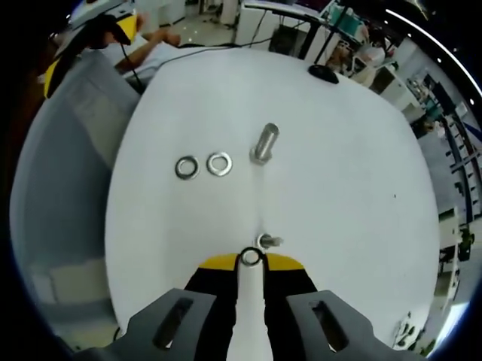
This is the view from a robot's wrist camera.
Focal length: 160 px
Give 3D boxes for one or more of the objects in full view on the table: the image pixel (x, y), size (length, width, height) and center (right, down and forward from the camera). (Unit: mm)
- silver metal bolt: [260, 153], [25, 19, 65], [30, -44, 201] mm

